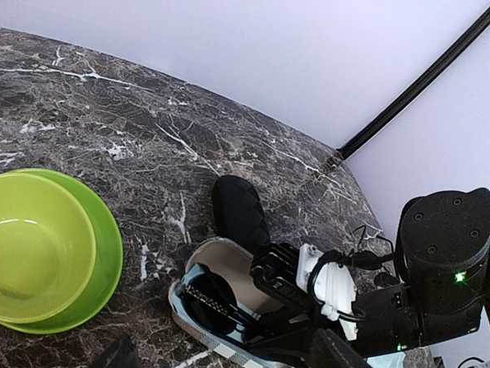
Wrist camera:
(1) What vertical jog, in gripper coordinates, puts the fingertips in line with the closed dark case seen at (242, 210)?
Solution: 63 mm down
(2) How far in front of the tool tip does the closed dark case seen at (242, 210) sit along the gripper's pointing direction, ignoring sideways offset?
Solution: around 242 mm
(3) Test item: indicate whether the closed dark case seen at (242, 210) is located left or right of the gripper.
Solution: right
